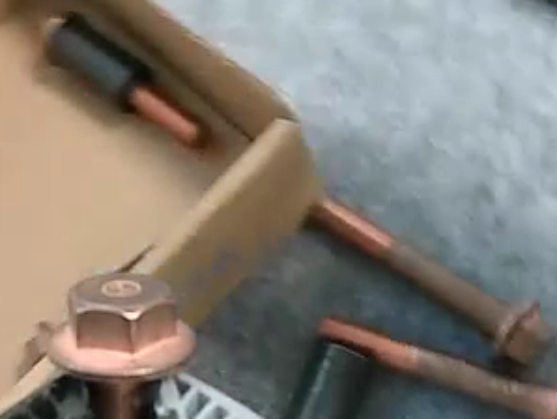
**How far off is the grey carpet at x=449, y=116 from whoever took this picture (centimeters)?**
27.4 cm

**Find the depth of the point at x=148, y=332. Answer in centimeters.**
11.4 cm

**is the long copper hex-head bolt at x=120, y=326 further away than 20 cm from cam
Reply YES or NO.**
NO

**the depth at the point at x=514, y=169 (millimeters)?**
263 mm

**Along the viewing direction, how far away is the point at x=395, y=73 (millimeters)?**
285 mm

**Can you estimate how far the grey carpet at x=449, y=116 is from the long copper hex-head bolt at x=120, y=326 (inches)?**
7.2 in

